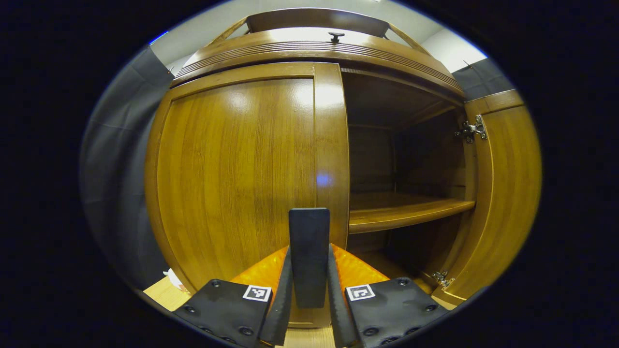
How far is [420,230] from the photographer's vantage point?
34.3cm

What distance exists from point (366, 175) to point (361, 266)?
1.530 feet

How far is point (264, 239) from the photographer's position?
0.148 metres

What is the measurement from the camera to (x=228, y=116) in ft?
0.472

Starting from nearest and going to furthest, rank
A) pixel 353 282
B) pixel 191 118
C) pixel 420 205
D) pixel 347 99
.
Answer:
pixel 353 282
pixel 191 118
pixel 420 205
pixel 347 99

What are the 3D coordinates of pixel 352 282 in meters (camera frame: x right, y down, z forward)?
(0.027, 0.075, 0.073)

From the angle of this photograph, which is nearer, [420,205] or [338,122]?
[338,122]

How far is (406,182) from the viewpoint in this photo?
0.439 m

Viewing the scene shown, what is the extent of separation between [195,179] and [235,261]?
121mm

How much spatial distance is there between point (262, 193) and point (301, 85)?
140 millimetres

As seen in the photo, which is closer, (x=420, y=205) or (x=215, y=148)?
(x=215, y=148)

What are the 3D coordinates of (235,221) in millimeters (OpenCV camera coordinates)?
(-79, 55, 147)

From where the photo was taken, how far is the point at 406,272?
1.073 feet

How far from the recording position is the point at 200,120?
0.141 meters

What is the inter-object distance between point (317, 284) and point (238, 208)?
117 millimetres

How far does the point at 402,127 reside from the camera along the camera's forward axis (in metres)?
0.412

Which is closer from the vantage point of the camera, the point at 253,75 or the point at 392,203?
the point at 253,75

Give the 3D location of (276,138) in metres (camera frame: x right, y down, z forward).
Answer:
(-0.032, -0.042, 0.147)

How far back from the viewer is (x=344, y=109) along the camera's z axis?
149mm

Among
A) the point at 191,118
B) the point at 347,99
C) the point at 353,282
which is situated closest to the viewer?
the point at 353,282

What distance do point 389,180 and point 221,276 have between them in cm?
58.5

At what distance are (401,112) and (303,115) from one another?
0.933ft

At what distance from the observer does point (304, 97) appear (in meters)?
0.148
